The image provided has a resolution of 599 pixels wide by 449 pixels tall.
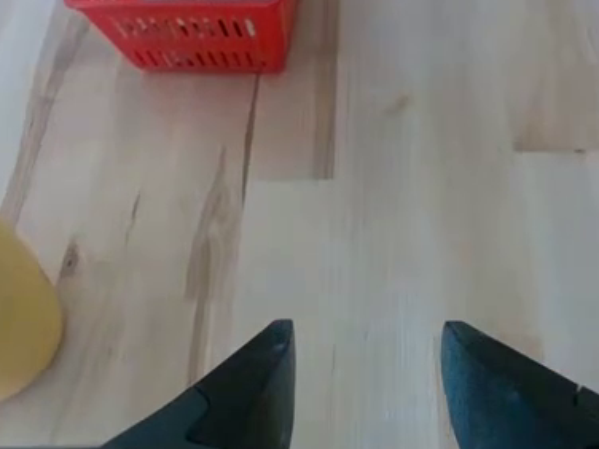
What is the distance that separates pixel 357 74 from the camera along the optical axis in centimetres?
28.7

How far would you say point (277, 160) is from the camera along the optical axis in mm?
266

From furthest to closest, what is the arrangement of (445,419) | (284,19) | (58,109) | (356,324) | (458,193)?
(58,109) → (284,19) → (458,193) → (356,324) → (445,419)

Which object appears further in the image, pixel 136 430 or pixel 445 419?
pixel 445 419

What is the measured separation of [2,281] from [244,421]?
15.6 centimetres

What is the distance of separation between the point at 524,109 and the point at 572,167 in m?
0.041

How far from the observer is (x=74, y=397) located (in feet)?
0.719

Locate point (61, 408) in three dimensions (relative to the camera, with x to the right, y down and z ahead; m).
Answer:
(-0.100, 0.078, 0.217)

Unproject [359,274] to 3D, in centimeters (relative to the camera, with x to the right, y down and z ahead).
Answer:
(2.7, 2.3, 22.8)

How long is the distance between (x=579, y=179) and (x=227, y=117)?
0.180 m

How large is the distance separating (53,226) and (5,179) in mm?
47

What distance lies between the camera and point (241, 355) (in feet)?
0.283

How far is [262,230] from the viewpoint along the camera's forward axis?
24.7 cm

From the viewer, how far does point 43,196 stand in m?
0.275

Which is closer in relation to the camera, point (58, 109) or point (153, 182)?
point (153, 182)

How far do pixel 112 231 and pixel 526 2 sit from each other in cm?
26.0

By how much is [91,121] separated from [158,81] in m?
0.044

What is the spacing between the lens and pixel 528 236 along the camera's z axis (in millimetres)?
225

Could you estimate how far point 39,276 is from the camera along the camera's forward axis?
0.223m

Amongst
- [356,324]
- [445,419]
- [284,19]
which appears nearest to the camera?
[445,419]

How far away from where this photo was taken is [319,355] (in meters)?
0.213

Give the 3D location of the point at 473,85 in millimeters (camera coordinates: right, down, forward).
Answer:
(92, -73, 272)

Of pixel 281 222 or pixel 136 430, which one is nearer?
pixel 136 430
